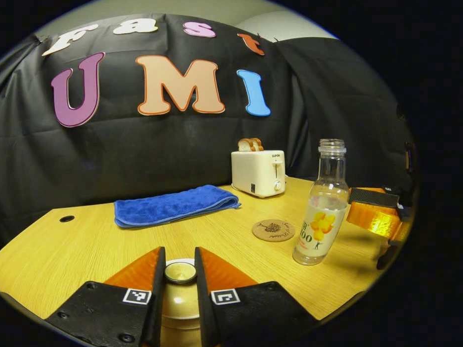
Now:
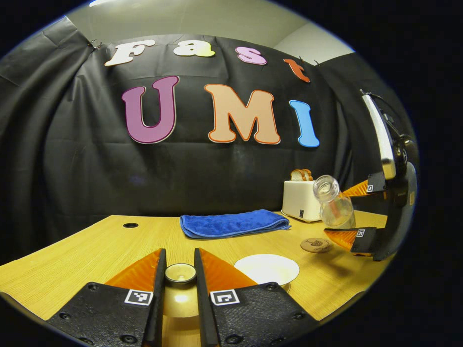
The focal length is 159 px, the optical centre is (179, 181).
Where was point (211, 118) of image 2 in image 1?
[141, 90]
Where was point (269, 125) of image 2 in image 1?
[211, 93]
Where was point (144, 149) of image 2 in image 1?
[73, 133]
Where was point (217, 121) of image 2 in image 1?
[148, 93]
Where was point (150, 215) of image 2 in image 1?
[89, 204]
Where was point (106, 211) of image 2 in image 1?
[46, 205]
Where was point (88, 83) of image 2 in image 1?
[22, 76]
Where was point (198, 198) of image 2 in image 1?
[134, 179]
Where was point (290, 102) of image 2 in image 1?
[238, 71]
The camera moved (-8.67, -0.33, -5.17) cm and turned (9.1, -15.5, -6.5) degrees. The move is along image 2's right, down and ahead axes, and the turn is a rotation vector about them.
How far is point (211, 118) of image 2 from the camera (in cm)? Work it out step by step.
Match in image 1: (141, 90)
Lens distortion: too large to triangulate
Estimated depth ~ 58.6 cm
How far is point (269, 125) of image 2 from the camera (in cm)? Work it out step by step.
Match in image 1: (211, 93)
Lens distortion: too large to triangulate
Estimated depth ~ 57.6 cm
